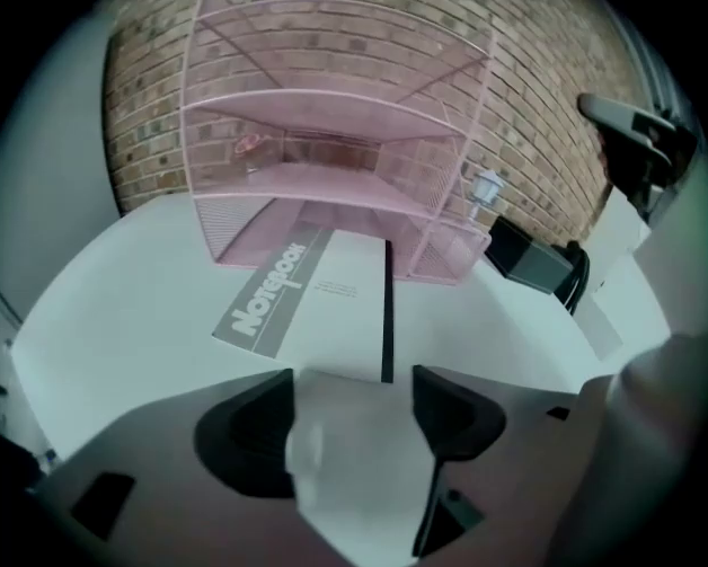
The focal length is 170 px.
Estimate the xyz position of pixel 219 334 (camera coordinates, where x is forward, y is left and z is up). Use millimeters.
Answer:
(113, 109, -41)

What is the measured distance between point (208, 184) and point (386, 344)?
625 millimetres

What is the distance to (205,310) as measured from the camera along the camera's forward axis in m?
0.125

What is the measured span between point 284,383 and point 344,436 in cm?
5.5

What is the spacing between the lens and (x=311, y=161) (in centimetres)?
37.1

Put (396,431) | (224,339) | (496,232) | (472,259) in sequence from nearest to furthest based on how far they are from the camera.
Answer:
(396,431)
(224,339)
(472,259)
(496,232)

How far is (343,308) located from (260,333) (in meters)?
0.072

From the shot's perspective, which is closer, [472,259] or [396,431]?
[396,431]

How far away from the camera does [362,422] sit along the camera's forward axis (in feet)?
0.296

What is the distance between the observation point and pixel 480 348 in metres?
0.143

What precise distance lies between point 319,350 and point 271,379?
0.055m

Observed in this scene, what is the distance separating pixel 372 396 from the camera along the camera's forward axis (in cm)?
10.3

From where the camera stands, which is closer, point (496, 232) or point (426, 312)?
point (426, 312)

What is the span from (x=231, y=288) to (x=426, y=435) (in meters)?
0.191

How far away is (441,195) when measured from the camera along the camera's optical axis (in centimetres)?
14.6

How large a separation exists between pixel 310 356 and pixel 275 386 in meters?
0.052

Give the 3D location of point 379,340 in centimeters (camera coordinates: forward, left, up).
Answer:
(13.3, -2.1, -4.7)

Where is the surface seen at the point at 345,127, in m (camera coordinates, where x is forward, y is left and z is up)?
(0.254, 0.016, 0.294)

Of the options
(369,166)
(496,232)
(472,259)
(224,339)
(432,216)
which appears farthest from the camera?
(369,166)

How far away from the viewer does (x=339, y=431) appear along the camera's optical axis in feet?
0.277

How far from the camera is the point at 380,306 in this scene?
158 mm

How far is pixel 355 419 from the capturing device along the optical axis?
9.1 cm

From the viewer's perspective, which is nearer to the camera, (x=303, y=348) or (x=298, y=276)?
(x=303, y=348)
